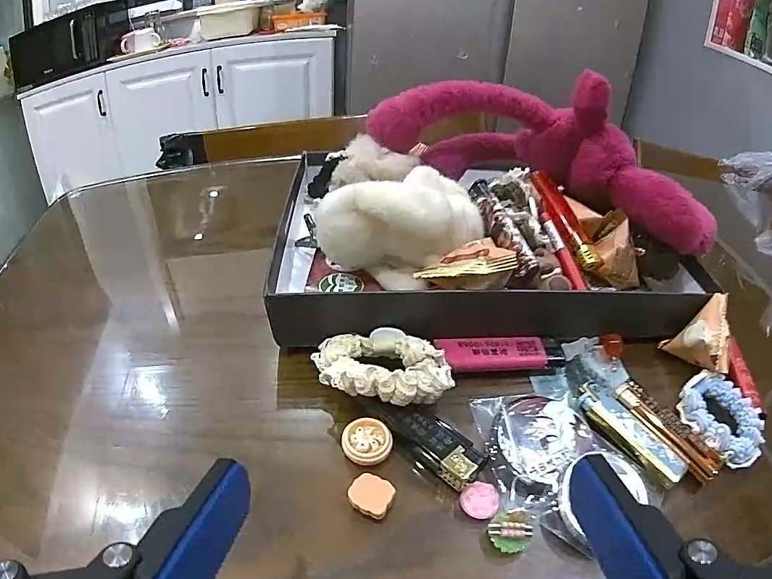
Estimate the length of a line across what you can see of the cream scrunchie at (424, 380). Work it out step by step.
Real span ≈ 7.1 cm
Edges: (318, 351), (453, 379)
Apparent span = √((453 − 318)² + (379 − 351)²) = 138 px
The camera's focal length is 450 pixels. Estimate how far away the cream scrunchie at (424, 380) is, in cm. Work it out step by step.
Distance from the camera = focal length × real span / apparent span = 450 × 7.1 / 138 = 23.2 cm
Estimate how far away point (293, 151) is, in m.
0.557
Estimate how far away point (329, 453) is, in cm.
21.3
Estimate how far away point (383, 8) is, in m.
0.946
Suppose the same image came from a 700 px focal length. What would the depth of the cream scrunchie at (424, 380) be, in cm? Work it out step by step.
Distance from the camera = focal length × real span / apparent span = 700 × 7.1 / 138 = 36.0 cm
